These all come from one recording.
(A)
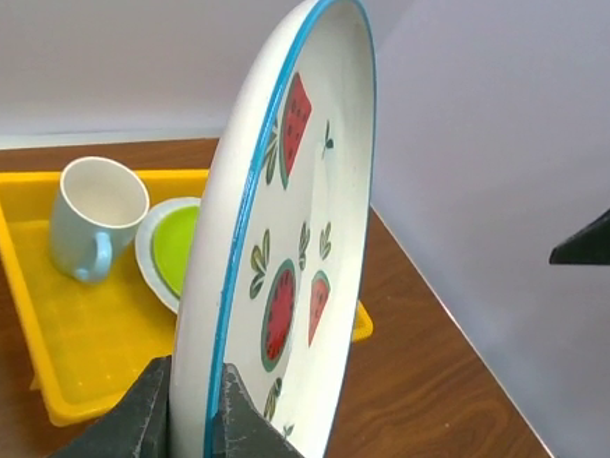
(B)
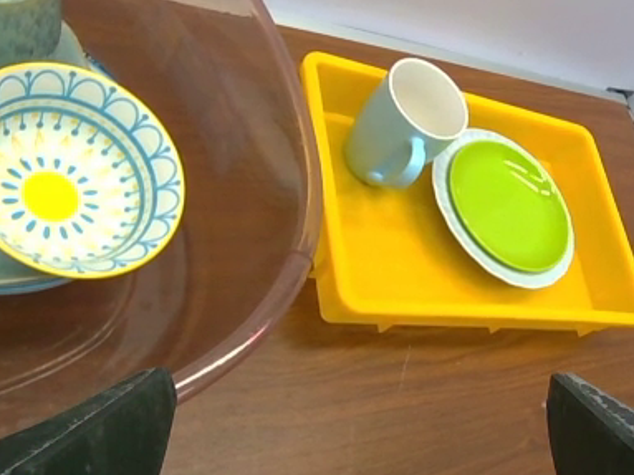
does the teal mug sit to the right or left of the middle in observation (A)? Left.
